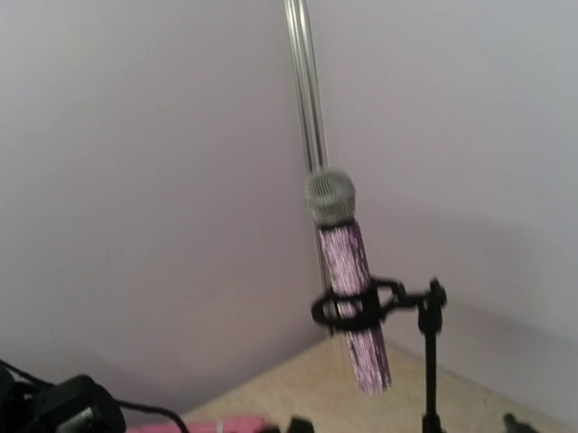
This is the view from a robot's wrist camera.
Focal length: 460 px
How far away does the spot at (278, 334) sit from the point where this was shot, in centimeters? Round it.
About 90 centimeters.
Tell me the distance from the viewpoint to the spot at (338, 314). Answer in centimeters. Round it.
Somewhere near 45 centimeters.
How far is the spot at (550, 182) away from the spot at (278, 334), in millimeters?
About 579 millimeters.
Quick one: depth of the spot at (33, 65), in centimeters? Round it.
57 centimeters.
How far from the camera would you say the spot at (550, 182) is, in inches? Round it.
About 20 inches.
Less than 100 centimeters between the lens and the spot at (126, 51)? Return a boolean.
true
